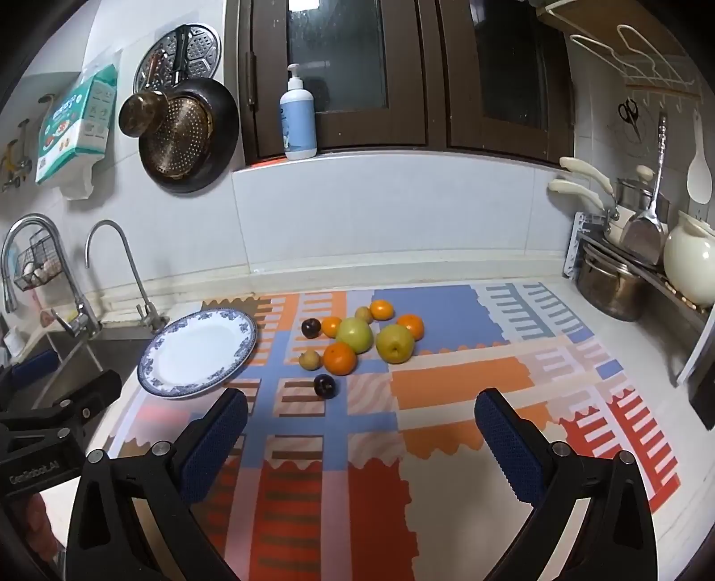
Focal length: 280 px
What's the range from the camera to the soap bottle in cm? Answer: 36.2 cm
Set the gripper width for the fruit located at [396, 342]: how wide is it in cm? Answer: 4.7 cm
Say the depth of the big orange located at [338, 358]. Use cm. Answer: 32.6 cm
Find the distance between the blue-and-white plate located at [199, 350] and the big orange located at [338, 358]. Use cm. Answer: 24.0 cm
